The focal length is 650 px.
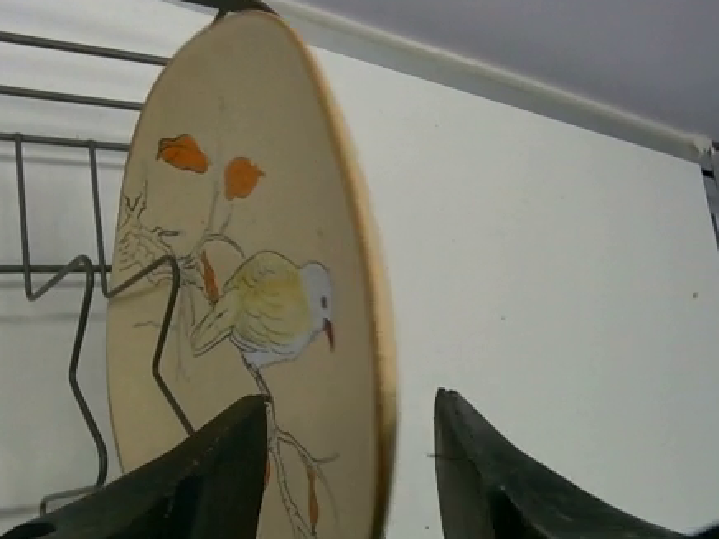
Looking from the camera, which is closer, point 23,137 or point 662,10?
point 23,137

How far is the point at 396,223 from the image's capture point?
407 mm

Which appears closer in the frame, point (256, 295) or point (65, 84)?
point (256, 295)

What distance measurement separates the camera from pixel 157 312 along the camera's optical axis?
0.760 ft

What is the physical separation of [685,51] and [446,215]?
0.248m

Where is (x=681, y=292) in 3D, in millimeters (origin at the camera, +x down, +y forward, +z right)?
(19, 532, 267)

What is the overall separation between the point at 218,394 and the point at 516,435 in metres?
0.257

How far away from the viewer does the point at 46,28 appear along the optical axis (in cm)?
33.6

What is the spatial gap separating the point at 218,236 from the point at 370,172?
0.226m

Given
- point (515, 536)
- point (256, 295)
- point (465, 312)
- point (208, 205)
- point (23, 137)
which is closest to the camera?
point (515, 536)

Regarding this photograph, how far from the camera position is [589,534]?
0.219 feet

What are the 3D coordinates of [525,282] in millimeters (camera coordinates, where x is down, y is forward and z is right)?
(9, 445, 114)

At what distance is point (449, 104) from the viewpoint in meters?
0.465

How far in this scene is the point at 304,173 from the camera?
159 millimetres

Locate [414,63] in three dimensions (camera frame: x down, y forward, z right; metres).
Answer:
(-0.143, 0.466, 0.039)

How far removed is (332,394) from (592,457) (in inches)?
13.20

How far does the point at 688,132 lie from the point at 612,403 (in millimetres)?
312

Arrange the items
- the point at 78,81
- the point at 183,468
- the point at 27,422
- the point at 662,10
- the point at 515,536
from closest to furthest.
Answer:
the point at 515,536
the point at 183,468
the point at 27,422
the point at 78,81
the point at 662,10

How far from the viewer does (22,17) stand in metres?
0.332

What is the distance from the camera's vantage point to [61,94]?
1.066 ft

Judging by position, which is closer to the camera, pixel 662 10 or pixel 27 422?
pixel 27 422

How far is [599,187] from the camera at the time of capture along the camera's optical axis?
1.707ft

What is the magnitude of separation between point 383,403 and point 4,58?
284mm
